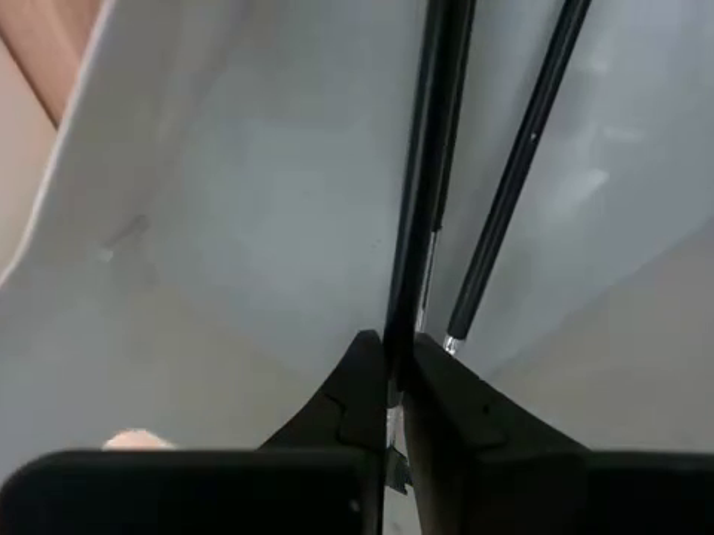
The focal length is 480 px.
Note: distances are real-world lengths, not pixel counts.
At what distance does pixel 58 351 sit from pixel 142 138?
0.063 metres

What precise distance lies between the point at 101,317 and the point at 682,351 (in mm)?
158

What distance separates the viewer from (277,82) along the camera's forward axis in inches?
5.00

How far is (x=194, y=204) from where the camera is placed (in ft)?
0.494

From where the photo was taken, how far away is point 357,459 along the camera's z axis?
0.119 ft

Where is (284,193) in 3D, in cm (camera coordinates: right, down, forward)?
(-2.2, -2.2, 14.4)

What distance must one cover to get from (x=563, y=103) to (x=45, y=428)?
6.00 inches

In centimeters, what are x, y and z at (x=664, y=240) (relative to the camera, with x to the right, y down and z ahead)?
(8.4, -0.7, 13.2)

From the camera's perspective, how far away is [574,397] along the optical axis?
0.134 meters

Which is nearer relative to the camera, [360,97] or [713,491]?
[713,491]

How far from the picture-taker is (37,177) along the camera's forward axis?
0.443 feet

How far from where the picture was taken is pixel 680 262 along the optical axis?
5.09 inches

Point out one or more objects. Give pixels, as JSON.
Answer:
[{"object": "thin dark paintbrush", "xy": [426, 164]}]

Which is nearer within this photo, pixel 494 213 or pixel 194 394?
pixel 494 213

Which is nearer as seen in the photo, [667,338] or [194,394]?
[667,338]

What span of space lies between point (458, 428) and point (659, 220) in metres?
0.101

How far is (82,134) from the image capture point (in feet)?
0.293

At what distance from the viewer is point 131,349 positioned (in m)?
0.146
